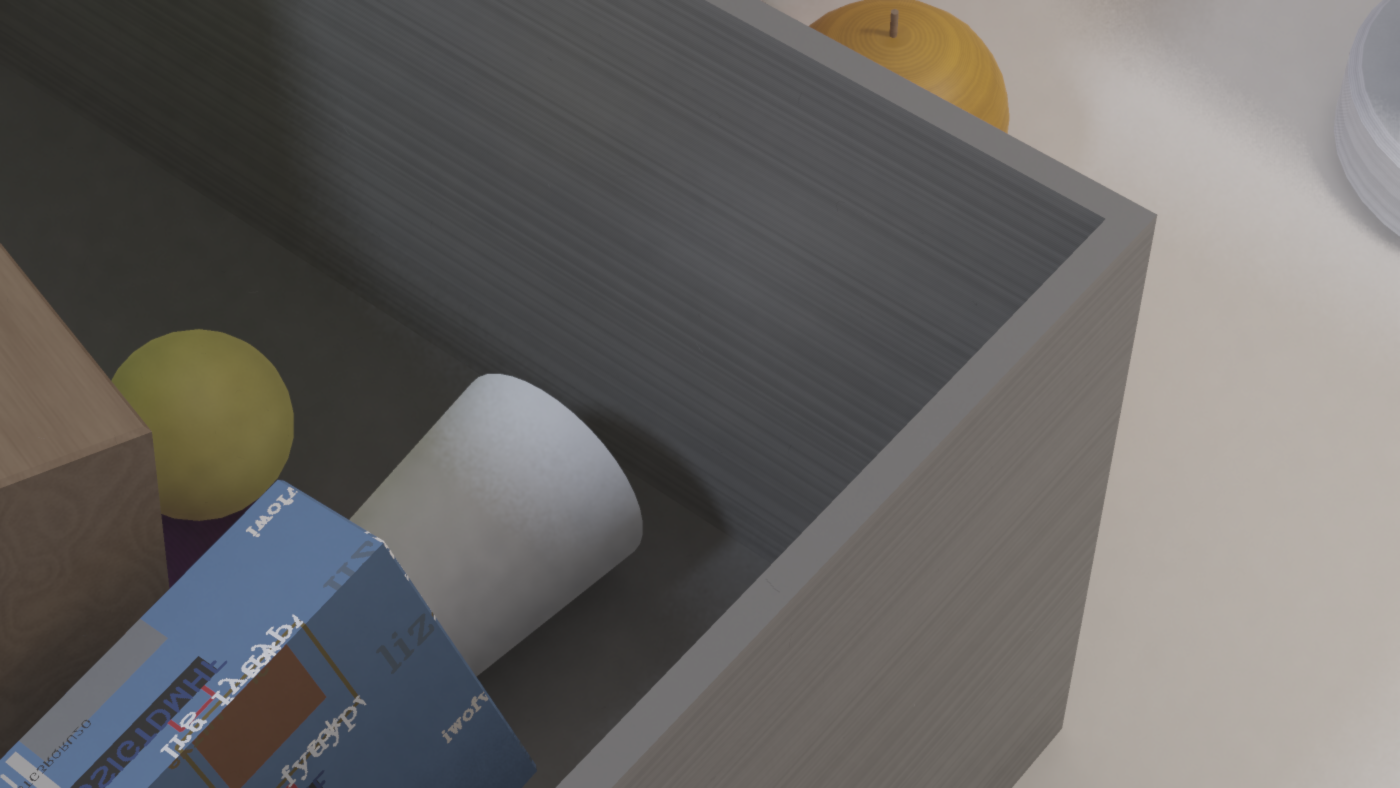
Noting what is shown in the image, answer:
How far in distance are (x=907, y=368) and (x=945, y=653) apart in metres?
0.087

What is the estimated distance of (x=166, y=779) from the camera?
52.9 cm

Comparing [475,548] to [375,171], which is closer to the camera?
[475,548]

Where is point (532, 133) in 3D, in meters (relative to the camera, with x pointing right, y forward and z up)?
(-0.047, 0.735, 0.073)

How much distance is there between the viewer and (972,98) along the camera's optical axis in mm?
844

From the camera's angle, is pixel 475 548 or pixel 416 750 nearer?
pixel 416 750

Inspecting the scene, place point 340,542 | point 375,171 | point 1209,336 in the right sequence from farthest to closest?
point 1209,336 → point 375,171 → point 340,542

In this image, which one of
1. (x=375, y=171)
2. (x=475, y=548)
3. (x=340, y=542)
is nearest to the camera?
(x=340, y=542)

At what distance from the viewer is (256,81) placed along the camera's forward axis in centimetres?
82.4

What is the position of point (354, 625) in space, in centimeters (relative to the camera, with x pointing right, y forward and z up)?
(-7.3, 55.2, -4.9)

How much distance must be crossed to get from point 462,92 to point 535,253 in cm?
5.7

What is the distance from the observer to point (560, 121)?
0.722m

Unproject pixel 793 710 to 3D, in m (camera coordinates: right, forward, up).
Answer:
(0.020, 0.566, -0.068)

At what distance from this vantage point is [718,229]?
27.71 inches

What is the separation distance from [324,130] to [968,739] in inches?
11.17

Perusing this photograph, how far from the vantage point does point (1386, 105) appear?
0.879 meters

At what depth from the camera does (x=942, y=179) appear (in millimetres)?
626

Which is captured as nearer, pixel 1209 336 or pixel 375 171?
pixel 375 171

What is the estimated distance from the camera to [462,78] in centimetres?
74.1

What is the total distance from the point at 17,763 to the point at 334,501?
0.918 ft

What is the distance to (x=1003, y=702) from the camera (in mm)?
701

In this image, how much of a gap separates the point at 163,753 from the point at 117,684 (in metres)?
0.025

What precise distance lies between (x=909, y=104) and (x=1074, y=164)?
30.3 centimetres
